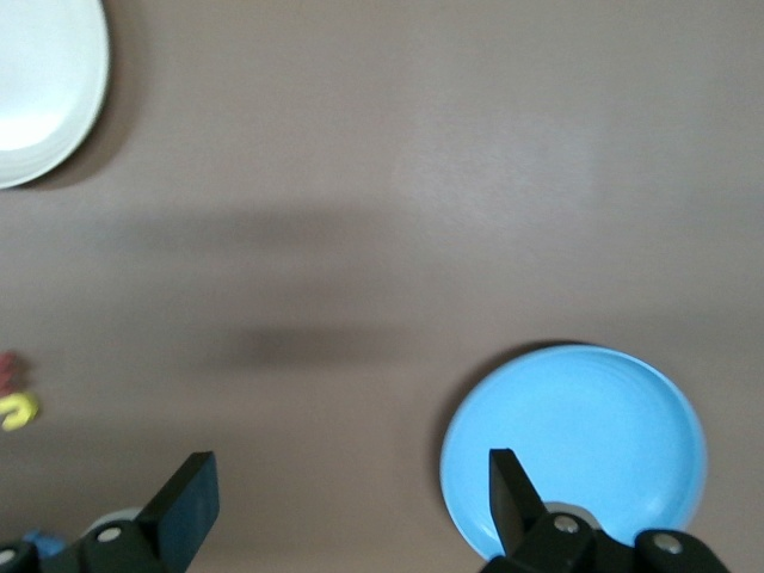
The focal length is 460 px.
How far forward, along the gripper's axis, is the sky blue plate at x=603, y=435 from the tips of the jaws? 19.5 cm
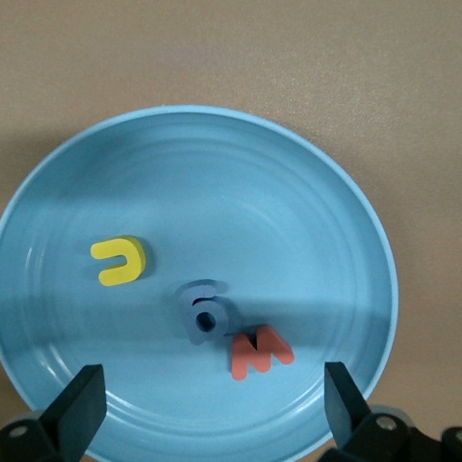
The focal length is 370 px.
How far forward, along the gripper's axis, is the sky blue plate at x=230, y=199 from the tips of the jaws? 3.2 cm
